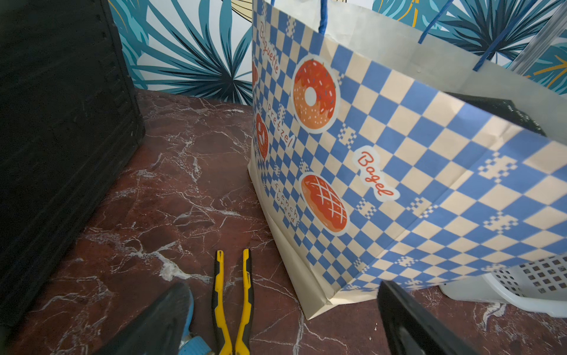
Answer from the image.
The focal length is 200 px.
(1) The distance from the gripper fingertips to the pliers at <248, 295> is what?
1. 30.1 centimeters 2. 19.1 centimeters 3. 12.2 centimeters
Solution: 2
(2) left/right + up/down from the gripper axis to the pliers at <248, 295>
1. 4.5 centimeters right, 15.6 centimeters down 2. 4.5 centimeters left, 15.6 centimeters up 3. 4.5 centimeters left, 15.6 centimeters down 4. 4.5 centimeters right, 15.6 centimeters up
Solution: 3
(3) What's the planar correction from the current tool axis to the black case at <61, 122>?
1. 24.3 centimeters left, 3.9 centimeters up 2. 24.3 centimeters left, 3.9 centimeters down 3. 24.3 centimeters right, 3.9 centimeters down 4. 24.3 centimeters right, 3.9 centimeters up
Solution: 1
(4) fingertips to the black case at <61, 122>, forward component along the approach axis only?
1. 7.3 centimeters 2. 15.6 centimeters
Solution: 2
